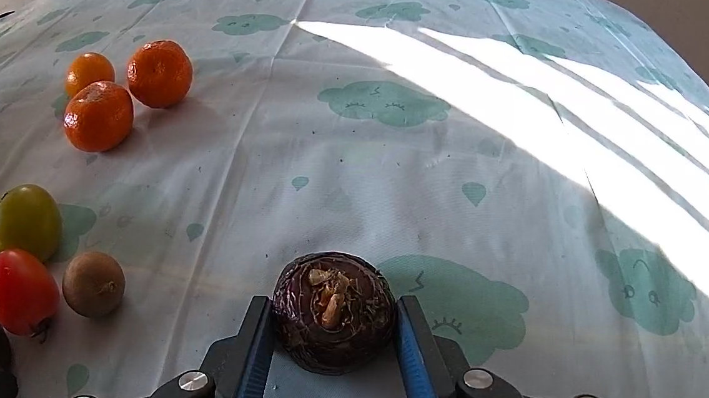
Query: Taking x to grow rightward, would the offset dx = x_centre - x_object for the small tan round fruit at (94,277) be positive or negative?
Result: positive
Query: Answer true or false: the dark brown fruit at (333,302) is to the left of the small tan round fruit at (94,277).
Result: false
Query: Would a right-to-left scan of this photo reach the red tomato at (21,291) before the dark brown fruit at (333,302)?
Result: no
